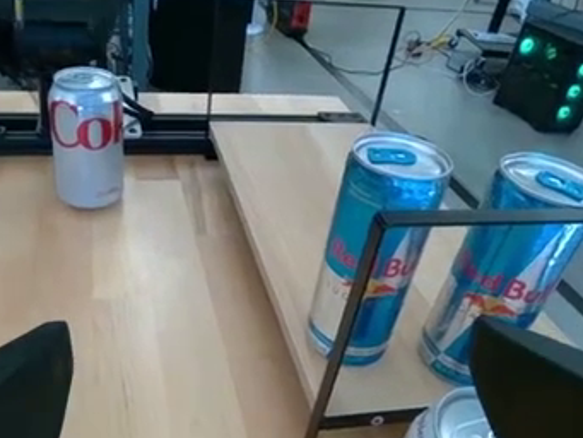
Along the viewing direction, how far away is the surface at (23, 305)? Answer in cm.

Approximately 40.2 cm.

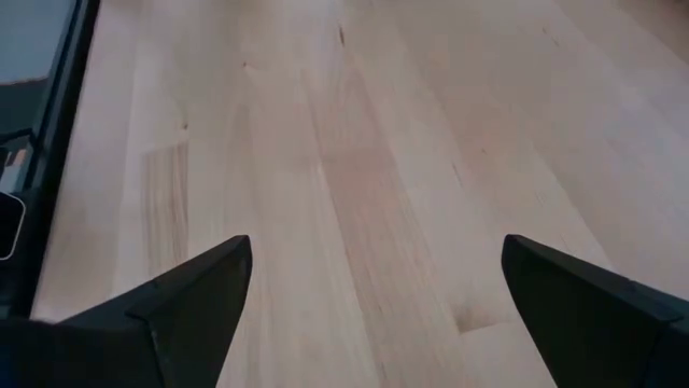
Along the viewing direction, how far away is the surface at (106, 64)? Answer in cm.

Approximately 32.0 cm.

